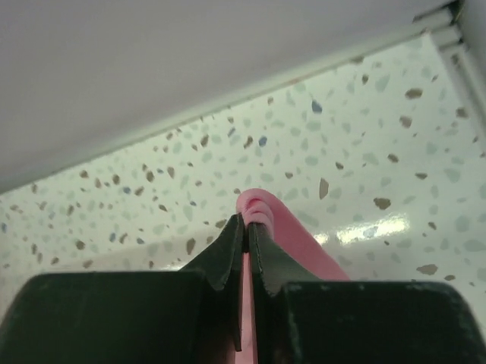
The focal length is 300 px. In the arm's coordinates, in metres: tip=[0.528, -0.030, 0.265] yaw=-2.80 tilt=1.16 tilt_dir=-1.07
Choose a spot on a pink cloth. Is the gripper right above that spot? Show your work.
Pink cloth: at (259, 206)
Where the gripper would land: (315, 247)
Offset right in the picture ≈ 0.008 m (as if seen from straight overhead; perspective puts the point's pixel left of the landing spot)
Offset up in the picture ≈ 0.007 m
Picture right, in the arm's axes = (cos(yaw), sin(yaw)) = (cos(-2.80), sin(-2.80)) = (-0.942, -0.335)
Picture up, in the arm's axes = (-sin(yaw), cos(yaw)) = (0.335, -0.942)
Move = offset right × picture right + offset up × picture up = 0.008 × (-0.942, -0.335) + 0.007 × (0.335, -0.942) = (-0.005, -0.009) m
New position = tip + move = (0.528, -0.030) + (-0.005, -0.009) = (0.523, -0.039) m
Length of the move = √((-0.005)² + (-0.009)²) = 0.010 m
Lined up (within 0.02 m)? 0.010 < 0.02, so yes
